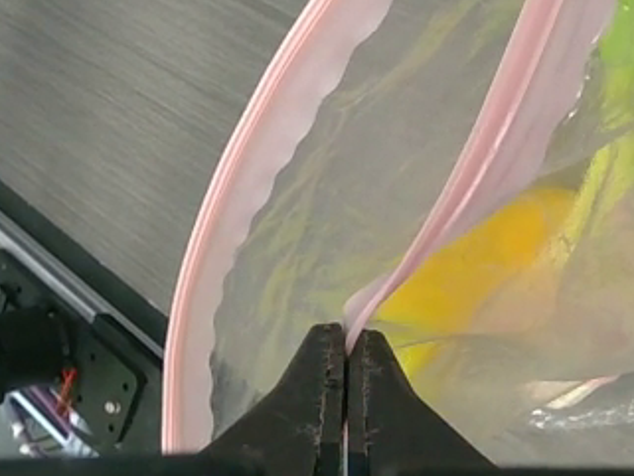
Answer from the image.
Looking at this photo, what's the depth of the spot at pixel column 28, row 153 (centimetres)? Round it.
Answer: About 65 cm.
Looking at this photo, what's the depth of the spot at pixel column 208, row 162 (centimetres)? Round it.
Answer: About 53 cm.
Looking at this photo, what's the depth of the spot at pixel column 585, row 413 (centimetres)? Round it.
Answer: About 39 cm.
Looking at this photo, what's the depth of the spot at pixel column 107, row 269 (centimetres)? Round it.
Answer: About 60 cm.
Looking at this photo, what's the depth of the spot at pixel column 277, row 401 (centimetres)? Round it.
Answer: About 10 cm.
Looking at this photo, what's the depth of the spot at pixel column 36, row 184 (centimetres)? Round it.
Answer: About 64 cm.
